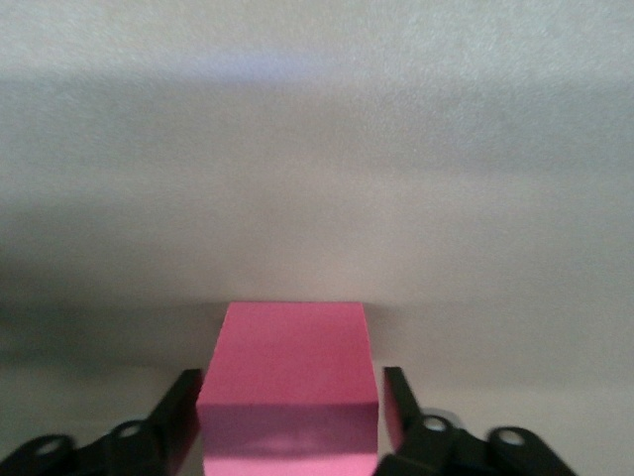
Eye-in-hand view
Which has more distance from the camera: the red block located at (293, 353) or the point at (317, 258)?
The point at (317, 258).
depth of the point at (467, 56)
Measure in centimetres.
Somewhere near 13.5 cm.
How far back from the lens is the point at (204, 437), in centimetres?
Looks like 11.8 cm.
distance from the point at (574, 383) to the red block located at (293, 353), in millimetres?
Close to 153 mm.
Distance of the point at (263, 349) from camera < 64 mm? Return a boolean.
False
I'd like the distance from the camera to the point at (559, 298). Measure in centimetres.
Looks like 17.3 cm.
